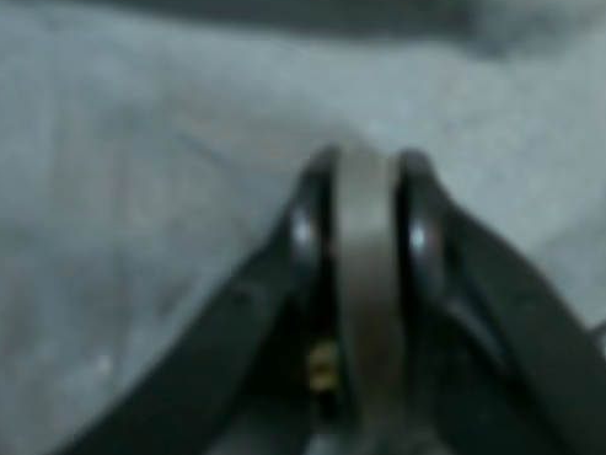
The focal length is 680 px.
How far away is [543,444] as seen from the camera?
0.205ft

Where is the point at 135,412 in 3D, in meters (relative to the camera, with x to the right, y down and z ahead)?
(-0.016, 0.018, 0.067)

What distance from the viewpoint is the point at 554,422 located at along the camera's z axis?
60 millimetres

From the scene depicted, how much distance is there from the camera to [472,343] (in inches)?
3.15

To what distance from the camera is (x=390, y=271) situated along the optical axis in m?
0.09

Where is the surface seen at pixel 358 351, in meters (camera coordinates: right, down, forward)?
(0.008, 0.017, 0.093)

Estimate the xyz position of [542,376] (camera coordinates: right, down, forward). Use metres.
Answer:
(0.025, 0.015, 0.067)

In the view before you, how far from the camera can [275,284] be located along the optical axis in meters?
0.09

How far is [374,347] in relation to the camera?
9.3 cm

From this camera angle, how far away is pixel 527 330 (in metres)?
0.07

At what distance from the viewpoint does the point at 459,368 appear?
0.279 ft

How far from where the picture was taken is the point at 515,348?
0.07 metres
